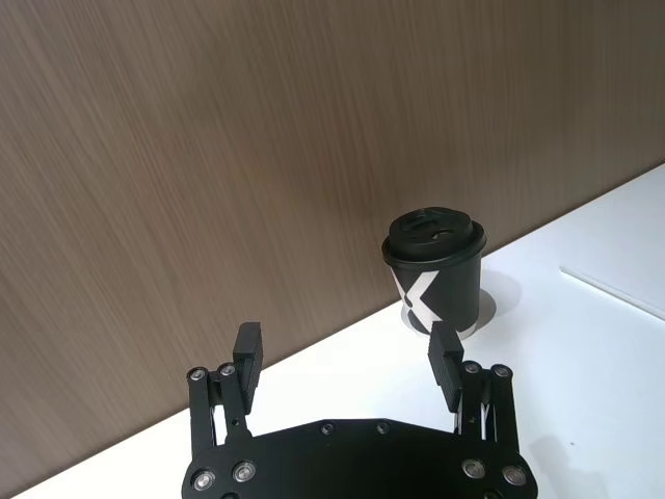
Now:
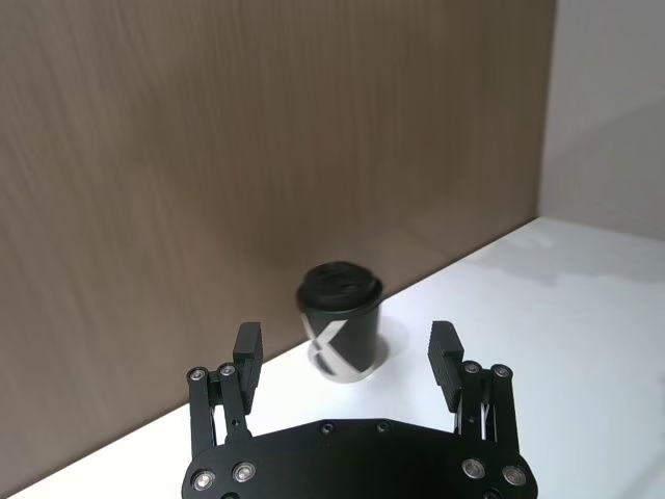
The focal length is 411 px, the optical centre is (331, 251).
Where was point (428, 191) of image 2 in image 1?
[542, 120]
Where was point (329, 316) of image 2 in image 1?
[418, 267]
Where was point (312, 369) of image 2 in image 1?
[405, 328]
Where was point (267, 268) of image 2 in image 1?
[351, 220]
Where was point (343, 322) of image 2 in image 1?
[434, 274]
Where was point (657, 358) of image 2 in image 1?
out of view
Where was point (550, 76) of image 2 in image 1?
out of view
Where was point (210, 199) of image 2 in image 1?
[282, 146]
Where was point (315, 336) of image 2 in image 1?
[404, 291]
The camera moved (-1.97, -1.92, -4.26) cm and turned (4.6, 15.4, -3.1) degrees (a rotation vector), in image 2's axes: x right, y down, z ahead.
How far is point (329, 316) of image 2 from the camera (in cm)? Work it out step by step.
Same point in image 1: (418, 267)
Lens distortion: small
With the camera's turn undone = (418, 267) rotated by (-4.6, -15.4, 3.1) degrees = (305, 301)
Disparity in x = 305 − 329 = -24 px
Pixels from centre = 305 − 331 = -26 px
Depth = (focal length × move right − pixels from centre × move ahead) ÷ disparity = (411 × (-1.97) − (-26) × (-4.26)) ÷ (-24) = (-809.67 − 110.76) ÷ (-24) = -920.43 ÷ (-24) = 38.4 cm
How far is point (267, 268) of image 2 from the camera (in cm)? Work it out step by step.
Same point in image 1: (351, 220)
Lens distortion: small
With the camera's turn undone = (351, 220) rotated by (-4.6, -15.4, 3.1) degrees = (240, 251)
Disparity in x = 240 − 267 = -27 px
Pixels from centre = 240 − 331 = -91 px
Depth = (focal length × move right − pixels from centre × move ahead) ÷ disparity = (411 × (-1.97) − (-91) × (-4.26)) ÷ (-27) = (-809.67 − 387.66) ÷ (-27) = -1197.33 ÷ (-27) = 44.3 cm
